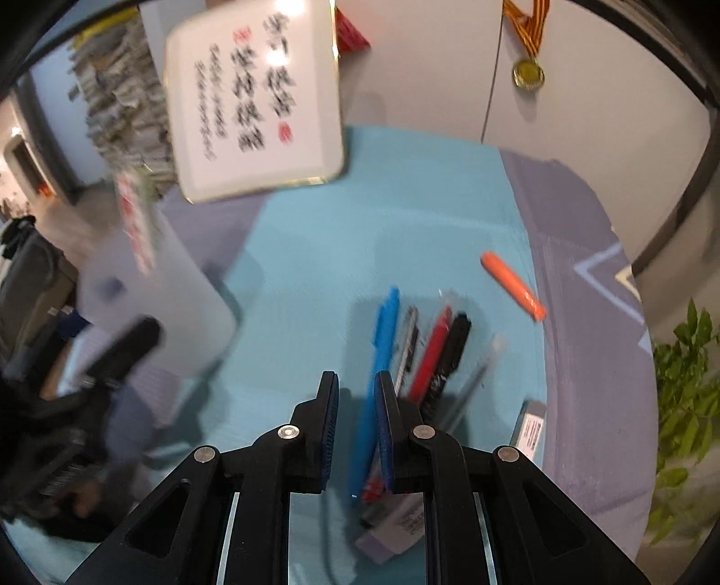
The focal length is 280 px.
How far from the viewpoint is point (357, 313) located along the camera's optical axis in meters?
0.187

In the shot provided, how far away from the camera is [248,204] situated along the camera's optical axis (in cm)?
25.3

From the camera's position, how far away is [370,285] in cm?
19.8

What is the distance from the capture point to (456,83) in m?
0.356

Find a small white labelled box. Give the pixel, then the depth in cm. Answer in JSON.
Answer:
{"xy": [531, 427], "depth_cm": 13.2}

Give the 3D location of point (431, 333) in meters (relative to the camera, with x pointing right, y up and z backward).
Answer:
(0.046, -0.017, -0.171)

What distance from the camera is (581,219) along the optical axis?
0.229m

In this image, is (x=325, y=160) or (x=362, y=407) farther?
(x=325, y=160)

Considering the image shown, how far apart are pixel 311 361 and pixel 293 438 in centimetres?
9.8

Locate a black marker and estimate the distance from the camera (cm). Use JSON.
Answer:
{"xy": [450, 355], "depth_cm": 15.9}

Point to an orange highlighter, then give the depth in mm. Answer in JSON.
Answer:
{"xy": [513, 285], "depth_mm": 183}

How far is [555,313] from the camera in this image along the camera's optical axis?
7.01 inches

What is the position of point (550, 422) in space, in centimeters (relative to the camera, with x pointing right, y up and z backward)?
(12.7, -7.6, -13.9)

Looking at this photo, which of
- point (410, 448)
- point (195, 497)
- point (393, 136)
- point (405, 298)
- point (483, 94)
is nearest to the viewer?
point (195, 497)

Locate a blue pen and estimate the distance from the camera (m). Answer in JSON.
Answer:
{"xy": [383, 351], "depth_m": 0.166}

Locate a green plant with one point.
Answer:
[684, 396]

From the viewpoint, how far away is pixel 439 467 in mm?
63

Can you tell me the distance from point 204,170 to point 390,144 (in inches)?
8.76

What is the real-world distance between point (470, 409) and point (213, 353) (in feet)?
0.556

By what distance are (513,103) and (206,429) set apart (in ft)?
2.046

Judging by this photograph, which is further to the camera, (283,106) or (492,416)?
(283,106)

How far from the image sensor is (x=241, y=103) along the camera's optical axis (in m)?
0.202
